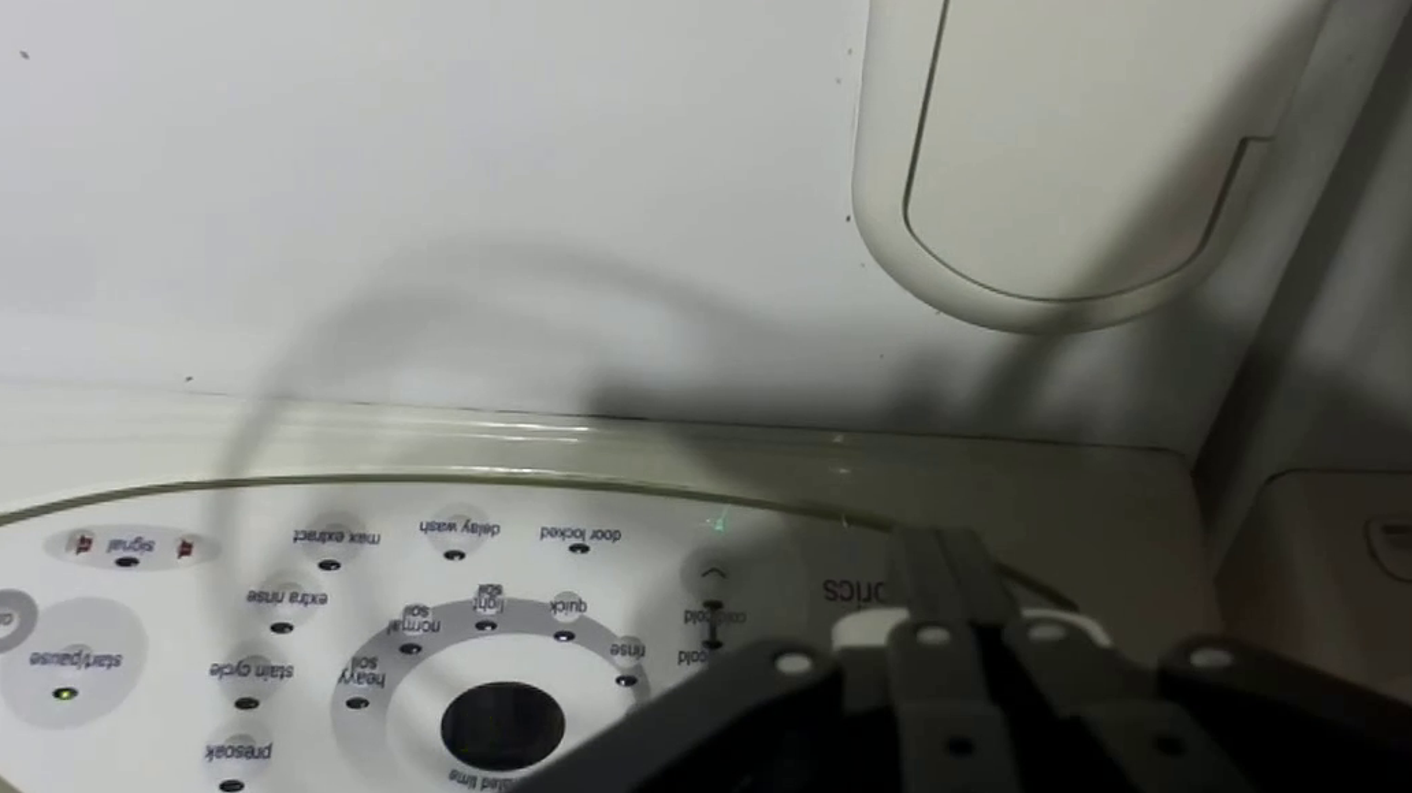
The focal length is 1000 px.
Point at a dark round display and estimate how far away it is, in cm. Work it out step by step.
Pixel: (506, 715)
Edges: (441, 726), (564, 726)
Apparent span = 564 - 441 = 123 px
Physical span: about 3.5 cm
Depth = focal length * physical span / apparent span = 1000 * 3.5 / 123 = 28.5 cm
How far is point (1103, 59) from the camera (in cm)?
26.8
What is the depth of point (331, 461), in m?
0.32
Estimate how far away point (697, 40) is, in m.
0.27
